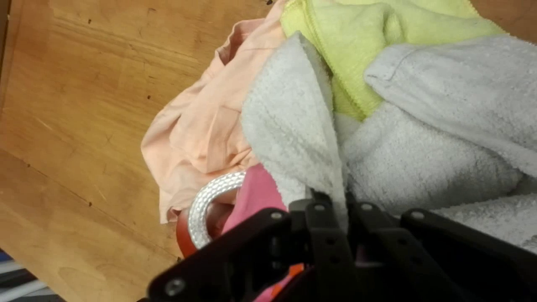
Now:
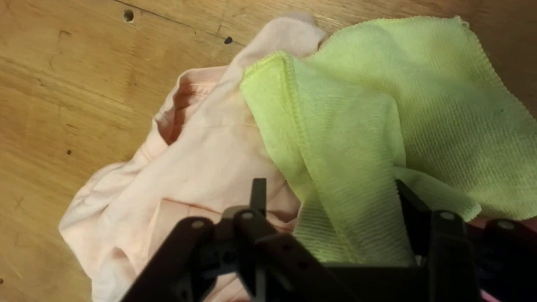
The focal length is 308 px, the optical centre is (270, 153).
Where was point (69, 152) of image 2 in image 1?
[148, 97]
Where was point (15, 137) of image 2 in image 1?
[110, 90]
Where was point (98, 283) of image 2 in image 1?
[165, 191]
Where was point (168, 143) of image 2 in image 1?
[226, 63]
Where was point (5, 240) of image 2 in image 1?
[95, 170]
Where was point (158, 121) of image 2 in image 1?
[219, 52]
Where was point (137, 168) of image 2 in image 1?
[203, 83]
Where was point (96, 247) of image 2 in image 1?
[166, 162]
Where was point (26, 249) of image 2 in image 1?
[110, 176]
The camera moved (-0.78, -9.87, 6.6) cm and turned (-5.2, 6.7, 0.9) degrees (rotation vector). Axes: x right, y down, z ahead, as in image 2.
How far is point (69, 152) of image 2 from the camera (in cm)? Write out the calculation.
Match in image 1: (148, 97)
Lens distortion: small
Corrected for the turn = (148, 97) rotated by (5.2, -6.7, -0.9) degrees = (100, 66)
Parallax in y = 66 - 152 = -86 px
Pixels from centre = 66 - 153 = -87 px
Depth = (focal length * move down - pixels from centre * move ahead) / parallax = (308 * (-9.87) - (-87) * 6.6) / (-86) = (-3039.96 - (-574.2)) / (-86) = -2465.76 / (-86) = 28.7 cm
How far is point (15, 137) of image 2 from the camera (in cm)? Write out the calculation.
Match in image 1: (110, 90)
Lens distortion: small
Corrected for the turn = (110, 90) rotated by (5.2, -6.7, -0.9) degrees = (55, 57)
Parallax in y = 57 - 137 = -80 px
Pixels from centre = 57 - 153 = -96 px
Depth = (focal length * move down - pixels from centre * move ahead) / parallax = (308 * (-9.87) - (-96) * 6.6) / (-80) = (-3039.96 - (-633.6)) / (-80) = -2406.36 / (-80) = 30.1 cm
